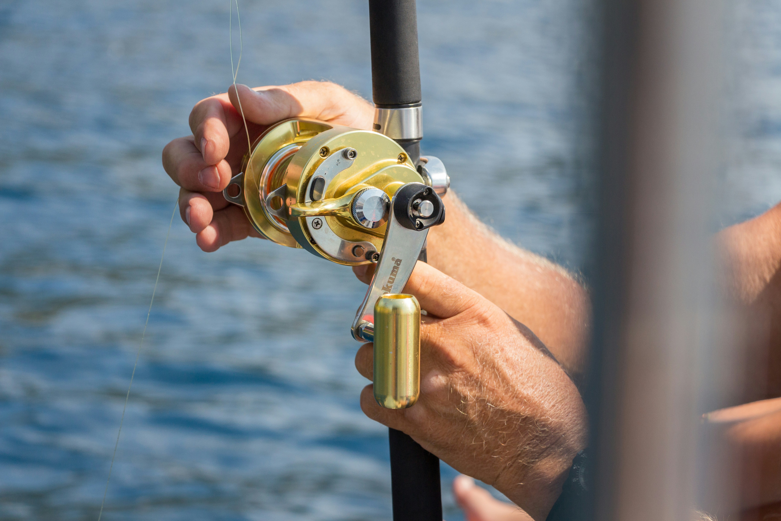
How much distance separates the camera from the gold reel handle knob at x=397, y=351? 56.8 centimeters.
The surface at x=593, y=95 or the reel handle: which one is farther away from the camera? The reel handle.
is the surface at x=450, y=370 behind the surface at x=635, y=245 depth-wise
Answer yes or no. Yes.
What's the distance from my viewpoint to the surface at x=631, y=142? 34.5 centimeters.
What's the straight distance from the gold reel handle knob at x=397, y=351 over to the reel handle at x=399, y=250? 5.8 centimeters.
